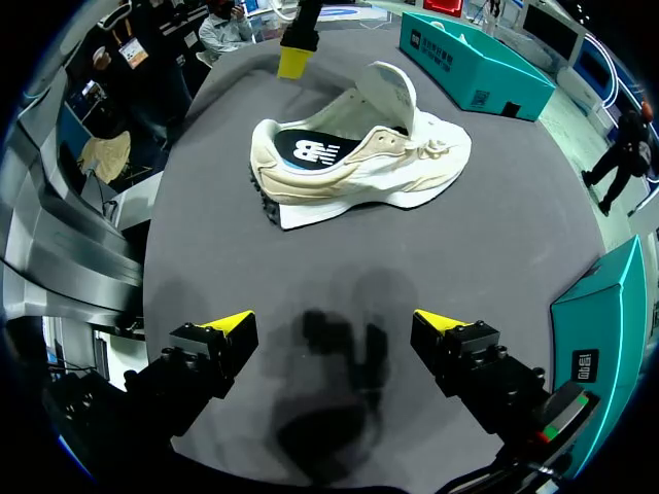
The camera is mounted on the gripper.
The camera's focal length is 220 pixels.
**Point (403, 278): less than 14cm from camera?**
no

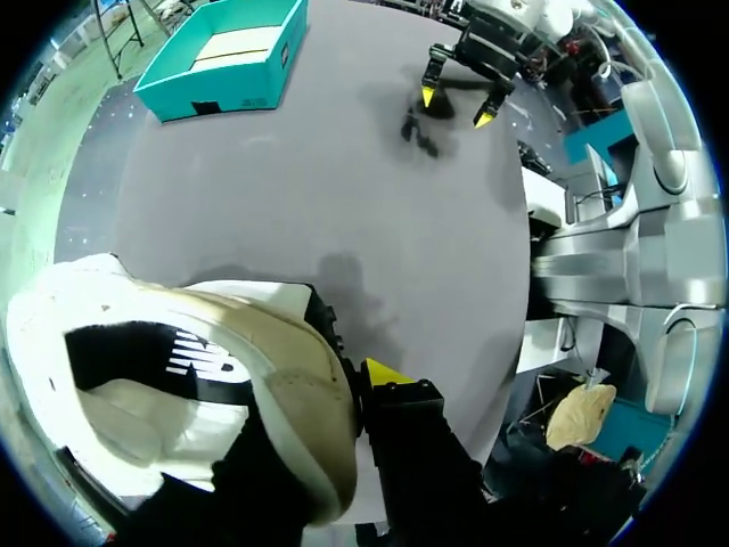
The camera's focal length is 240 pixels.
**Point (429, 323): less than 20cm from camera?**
no

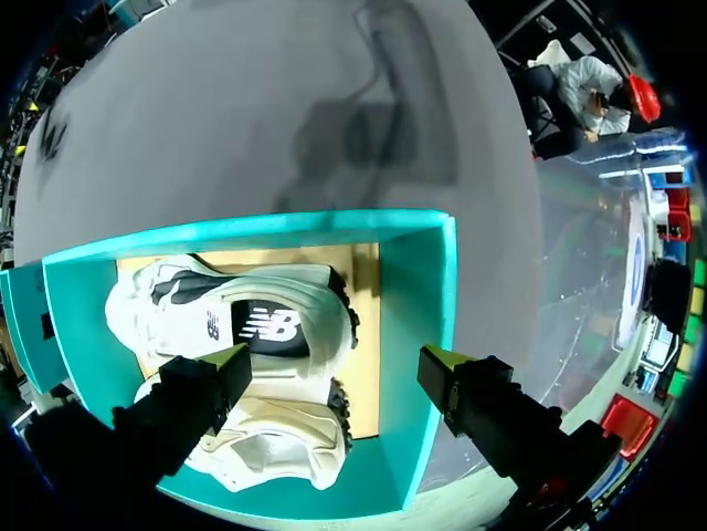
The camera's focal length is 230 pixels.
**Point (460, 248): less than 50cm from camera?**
yes

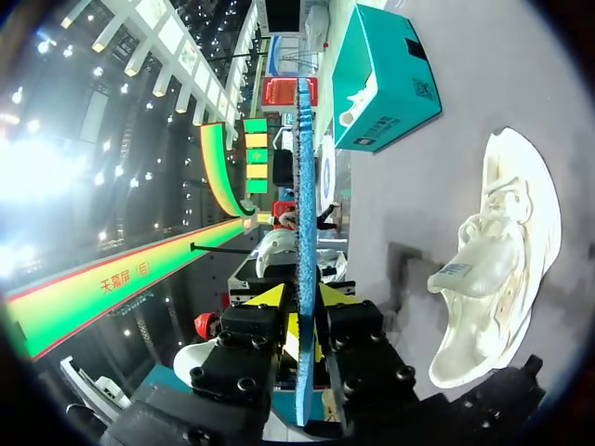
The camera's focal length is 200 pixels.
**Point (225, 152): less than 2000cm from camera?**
yes

